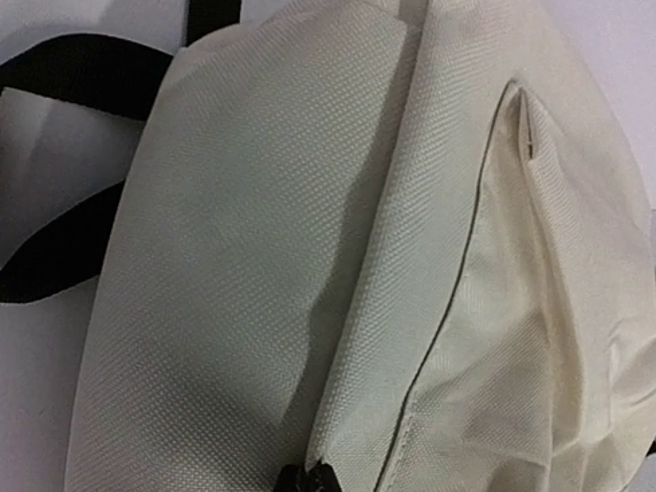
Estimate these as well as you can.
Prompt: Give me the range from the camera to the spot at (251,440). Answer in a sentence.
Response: The spot at (251,440) sits about 0.091 metres away.

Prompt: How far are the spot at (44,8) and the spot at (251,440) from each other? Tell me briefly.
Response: Roughly 0.141 metres in a straight line.

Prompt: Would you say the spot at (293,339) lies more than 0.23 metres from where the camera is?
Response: No.

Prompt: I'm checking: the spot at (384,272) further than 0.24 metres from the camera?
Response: No.

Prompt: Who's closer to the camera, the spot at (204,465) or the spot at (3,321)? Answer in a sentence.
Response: The spot at (204,465) is in front.

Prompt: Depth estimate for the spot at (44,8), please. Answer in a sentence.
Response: It's roughly 0.113 metres from the lens.

